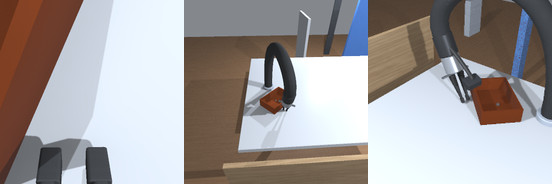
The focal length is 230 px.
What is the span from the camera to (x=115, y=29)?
114 mm

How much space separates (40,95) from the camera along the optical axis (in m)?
0.12

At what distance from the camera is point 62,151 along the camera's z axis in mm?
130

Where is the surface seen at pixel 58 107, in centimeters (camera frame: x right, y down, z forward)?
(-1.8, 0.8, 12.5)

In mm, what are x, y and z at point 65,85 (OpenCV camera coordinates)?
(-14, -3, 122)

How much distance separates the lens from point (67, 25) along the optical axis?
0.342 ft

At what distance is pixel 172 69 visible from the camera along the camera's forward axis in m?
0.12

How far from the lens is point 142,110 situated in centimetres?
12.1

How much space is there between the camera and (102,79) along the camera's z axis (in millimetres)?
120

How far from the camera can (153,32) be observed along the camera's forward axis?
0.11m

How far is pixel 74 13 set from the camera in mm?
106
